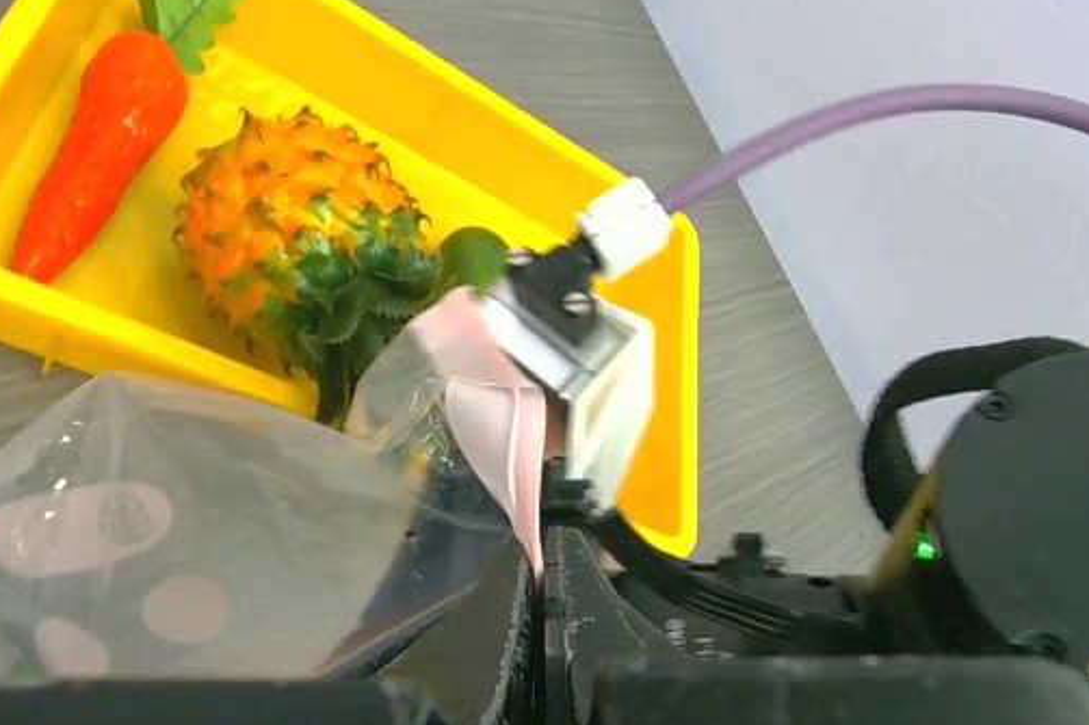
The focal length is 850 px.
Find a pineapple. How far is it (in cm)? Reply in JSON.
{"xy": [308, 254], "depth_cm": 33.1}
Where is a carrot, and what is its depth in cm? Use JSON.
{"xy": [135, 87], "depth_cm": 37.9}
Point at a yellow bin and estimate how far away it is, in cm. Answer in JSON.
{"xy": [481, 163], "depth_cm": 52.0}
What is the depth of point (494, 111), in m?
0.489
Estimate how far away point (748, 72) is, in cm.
76.5
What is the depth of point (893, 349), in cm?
73.4
